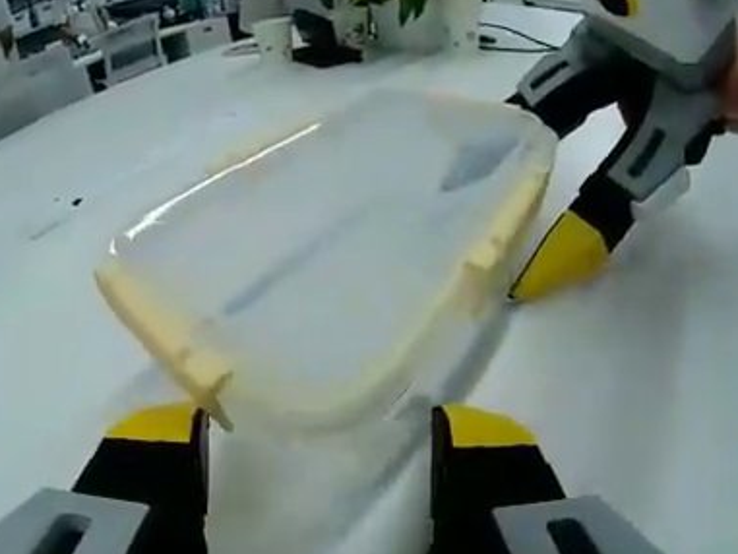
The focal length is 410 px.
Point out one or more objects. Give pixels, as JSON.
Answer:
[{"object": "clear plastic container", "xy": [330, 252]}]

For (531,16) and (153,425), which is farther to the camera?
(531,16)

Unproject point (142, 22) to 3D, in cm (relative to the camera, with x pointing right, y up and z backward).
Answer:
(-158.2, 176.8, -215.3)

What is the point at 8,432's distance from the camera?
0.413ft

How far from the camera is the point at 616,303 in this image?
0.175m

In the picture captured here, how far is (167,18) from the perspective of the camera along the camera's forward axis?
11.068ft

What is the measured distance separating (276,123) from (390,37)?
34.6 centimetres

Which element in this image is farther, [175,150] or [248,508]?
[175,150]

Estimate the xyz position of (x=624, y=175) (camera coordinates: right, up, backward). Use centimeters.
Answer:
(11.0, 3.8, -14.5)

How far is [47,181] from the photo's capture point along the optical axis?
33.8 cm

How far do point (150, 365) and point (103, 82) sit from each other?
2.986m

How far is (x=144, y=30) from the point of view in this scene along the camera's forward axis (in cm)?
219.5

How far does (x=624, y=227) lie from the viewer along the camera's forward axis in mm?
147

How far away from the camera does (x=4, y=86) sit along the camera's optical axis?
0.553 m

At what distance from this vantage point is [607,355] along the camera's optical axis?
0.505 feet

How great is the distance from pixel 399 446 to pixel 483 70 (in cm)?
50.9

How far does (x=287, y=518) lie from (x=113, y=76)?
301.6 centimetres

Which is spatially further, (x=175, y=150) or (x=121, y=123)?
(x=121, y=123)
